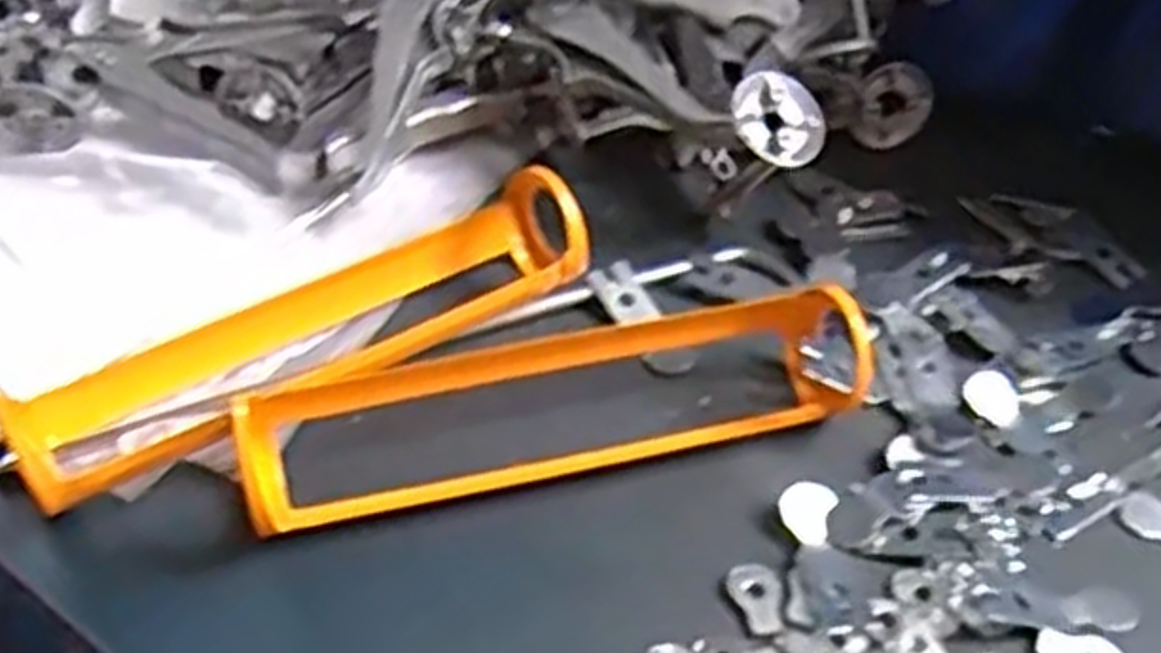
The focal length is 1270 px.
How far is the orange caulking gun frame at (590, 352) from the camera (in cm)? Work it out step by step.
Edges: (239, 470), (874, 344)
True size ≈ 26.0 cm
Apparent size = sqrt((874 - 239)^2 + (470 - 344)^2) = 647 px
Depth = focal length * true size / apparent size = 1270 * 26.0 / 647 = 51.0 cm
